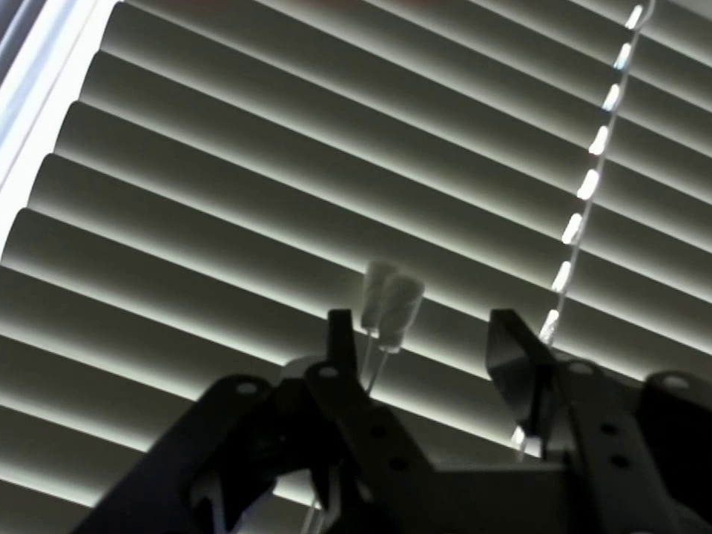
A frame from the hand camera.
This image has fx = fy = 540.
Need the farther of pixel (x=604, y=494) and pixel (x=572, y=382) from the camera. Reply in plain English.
Comparing pixel (x=604, y=494) with pixel (x=572, y=382), the object at greater depth is pixel (x=572, y=382).

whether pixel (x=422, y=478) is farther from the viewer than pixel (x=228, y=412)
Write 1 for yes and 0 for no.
0

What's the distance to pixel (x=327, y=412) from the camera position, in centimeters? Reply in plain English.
The depth of pixel (x=327, y=412) is 10.7 cm.

